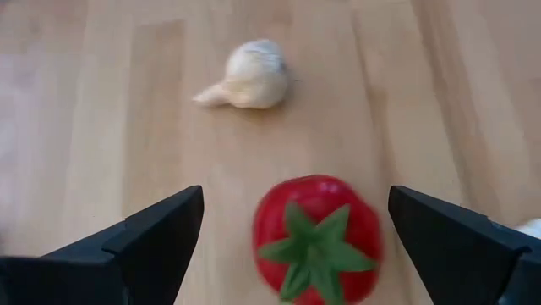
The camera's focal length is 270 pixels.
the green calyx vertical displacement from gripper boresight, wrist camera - Down: 2.3 centimetres
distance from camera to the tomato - 13.0 centimetres
